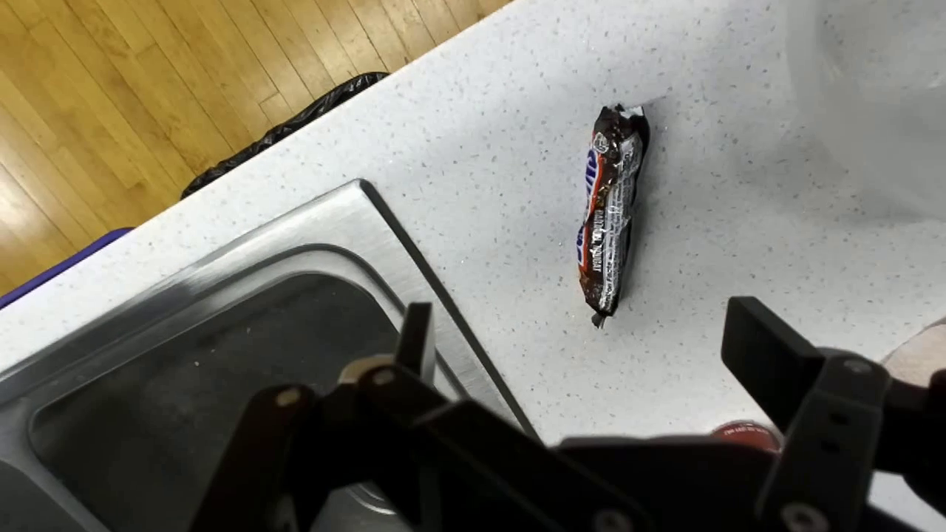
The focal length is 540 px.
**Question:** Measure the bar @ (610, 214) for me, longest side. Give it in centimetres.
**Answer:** Around 12 centimetres

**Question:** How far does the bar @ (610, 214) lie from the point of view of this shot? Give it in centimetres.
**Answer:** Around 32 centimetres

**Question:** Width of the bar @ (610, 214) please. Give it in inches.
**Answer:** Around 1 inch

